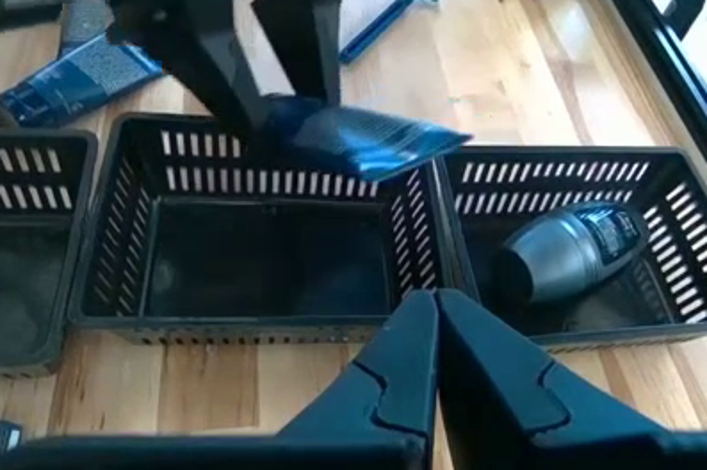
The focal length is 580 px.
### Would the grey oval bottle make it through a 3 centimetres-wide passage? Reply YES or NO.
NO

